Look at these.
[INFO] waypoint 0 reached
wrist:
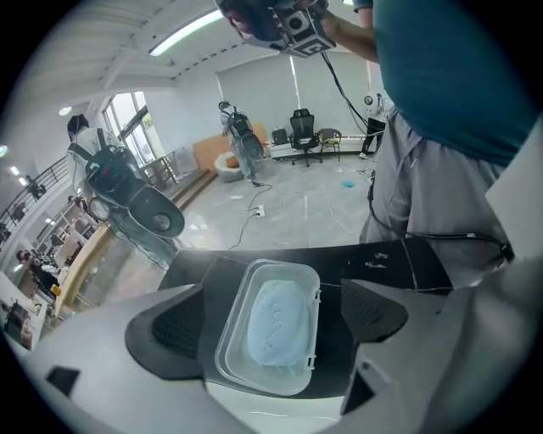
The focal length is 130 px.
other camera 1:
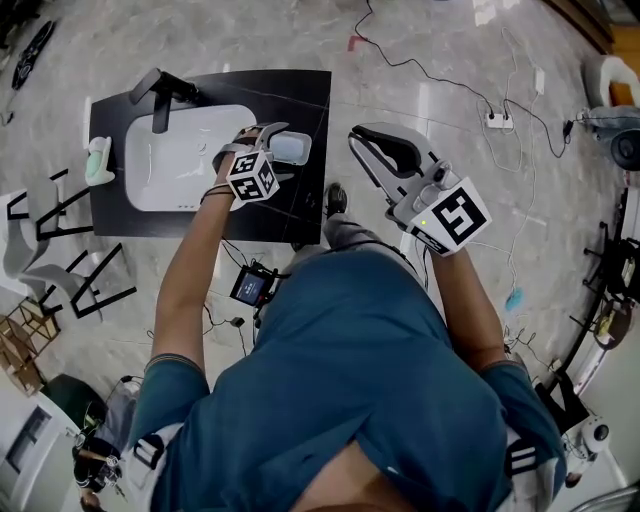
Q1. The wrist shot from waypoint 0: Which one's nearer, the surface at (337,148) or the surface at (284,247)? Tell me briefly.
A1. The surface at (284,247) is nearer the lens.

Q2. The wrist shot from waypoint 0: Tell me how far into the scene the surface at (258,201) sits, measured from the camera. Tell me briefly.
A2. I'd say 176 centimeters.

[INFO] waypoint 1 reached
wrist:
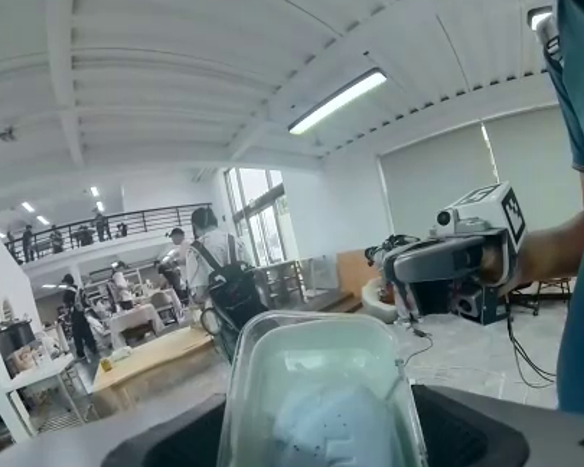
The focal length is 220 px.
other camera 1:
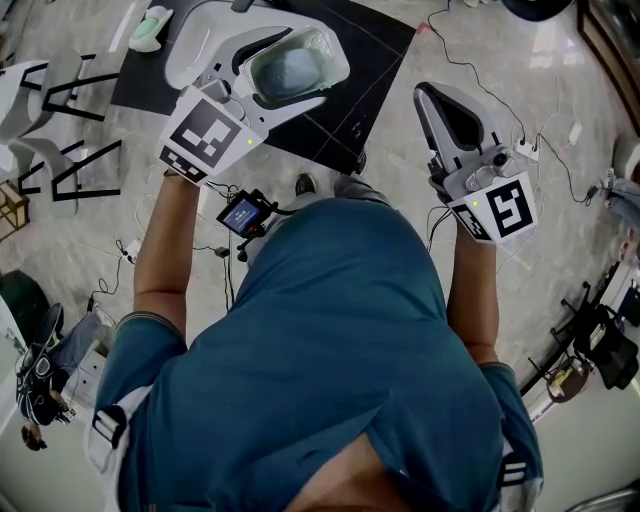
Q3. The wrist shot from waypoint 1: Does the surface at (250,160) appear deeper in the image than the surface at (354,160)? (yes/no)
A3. No.

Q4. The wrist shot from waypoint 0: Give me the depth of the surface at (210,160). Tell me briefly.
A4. Roughly 310 centimeters.

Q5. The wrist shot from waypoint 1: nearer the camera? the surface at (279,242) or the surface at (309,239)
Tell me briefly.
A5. The surface at (309,239) is closest.

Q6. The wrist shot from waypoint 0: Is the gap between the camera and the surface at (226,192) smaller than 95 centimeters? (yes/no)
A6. No.

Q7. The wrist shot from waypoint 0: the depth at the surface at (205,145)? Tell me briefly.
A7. Roughly 285 centimeters.

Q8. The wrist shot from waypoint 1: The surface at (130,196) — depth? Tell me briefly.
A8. 637 centimeters.

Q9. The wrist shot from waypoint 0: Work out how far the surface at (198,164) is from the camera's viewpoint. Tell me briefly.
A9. The depth is 320 centimeters.

